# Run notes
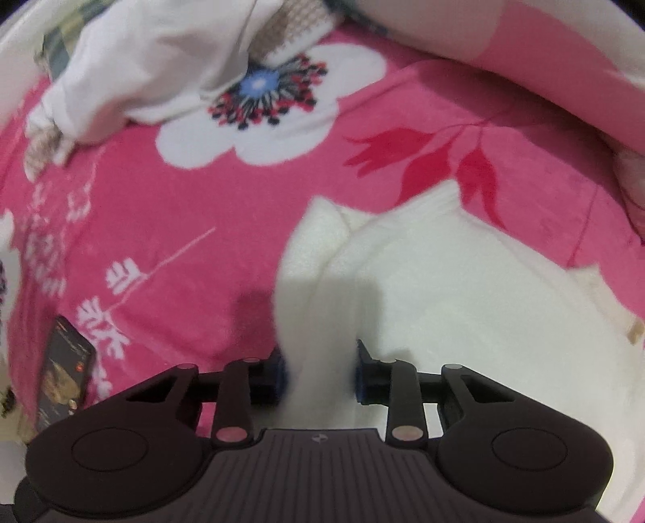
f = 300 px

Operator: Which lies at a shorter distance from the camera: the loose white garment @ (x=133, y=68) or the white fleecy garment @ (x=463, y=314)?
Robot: The white fleecy garment
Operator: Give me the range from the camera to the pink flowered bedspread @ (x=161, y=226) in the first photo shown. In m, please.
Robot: 0.233 metres
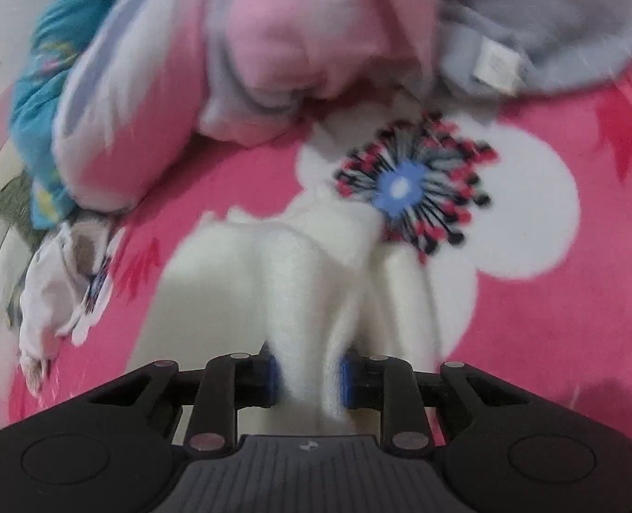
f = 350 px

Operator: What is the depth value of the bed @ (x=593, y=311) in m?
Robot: 0.124 metres
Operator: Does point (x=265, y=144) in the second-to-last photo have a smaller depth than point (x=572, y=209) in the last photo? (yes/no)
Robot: No
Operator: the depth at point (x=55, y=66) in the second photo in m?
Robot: 0.409 metres
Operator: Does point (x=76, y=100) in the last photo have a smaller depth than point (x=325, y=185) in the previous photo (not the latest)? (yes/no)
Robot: No
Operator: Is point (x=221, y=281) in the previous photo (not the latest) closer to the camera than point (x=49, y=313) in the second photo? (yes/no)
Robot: Yes
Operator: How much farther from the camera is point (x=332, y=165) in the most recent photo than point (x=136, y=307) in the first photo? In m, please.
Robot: 0.061 metres
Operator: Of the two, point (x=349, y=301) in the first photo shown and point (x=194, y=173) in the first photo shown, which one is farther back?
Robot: Point (x=194, y=173) in the first photo shown
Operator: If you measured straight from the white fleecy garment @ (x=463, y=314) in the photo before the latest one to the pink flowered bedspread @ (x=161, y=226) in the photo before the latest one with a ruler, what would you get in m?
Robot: 0.241 metres
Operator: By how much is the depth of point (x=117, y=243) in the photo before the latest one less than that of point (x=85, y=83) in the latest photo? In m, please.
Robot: 0.071 metres
